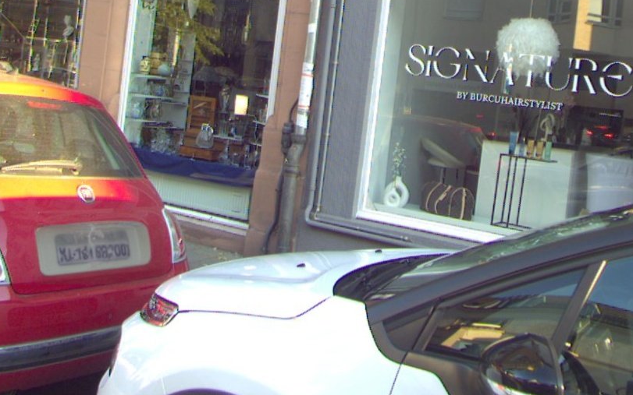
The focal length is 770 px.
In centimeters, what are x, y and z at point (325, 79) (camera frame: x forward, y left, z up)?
(663, -7, 99)

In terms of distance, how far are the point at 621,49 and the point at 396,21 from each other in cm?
506

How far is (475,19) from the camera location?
9181 millimetres

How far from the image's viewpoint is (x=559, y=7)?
921 cm

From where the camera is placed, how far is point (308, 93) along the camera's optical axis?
6673 mm

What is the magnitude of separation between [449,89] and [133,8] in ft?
11.9

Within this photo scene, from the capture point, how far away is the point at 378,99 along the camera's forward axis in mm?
6564

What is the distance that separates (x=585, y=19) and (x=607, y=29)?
0.83 m

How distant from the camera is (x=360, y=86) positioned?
21.4ft

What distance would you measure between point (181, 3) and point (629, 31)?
6.09 meters

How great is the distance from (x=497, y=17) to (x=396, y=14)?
375cm

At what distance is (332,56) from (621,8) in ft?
13.7

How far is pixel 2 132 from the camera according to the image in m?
3.28

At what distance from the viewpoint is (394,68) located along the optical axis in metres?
6.91

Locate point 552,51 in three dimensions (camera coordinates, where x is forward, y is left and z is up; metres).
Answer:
(6.01, -1.88, 1.12)

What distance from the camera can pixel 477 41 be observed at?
9399 millimetres

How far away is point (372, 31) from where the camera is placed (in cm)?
643

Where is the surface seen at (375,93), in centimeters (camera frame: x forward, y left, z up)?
(654, -50, 86)
